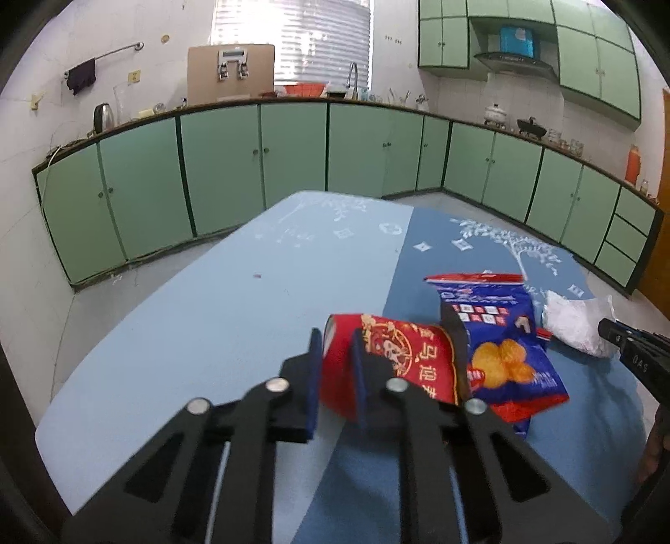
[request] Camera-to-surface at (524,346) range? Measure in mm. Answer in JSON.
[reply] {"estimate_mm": 123}
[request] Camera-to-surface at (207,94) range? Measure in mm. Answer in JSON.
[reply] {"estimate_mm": 1072}
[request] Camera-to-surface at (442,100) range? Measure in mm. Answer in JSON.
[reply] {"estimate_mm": 2400}
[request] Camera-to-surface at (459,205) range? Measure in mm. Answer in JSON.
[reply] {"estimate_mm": 2115}
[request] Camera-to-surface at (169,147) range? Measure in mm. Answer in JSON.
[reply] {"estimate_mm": 965}
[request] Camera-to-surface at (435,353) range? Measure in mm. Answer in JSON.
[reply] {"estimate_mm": 125}
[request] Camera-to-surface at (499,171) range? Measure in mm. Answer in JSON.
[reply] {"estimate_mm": 1799}
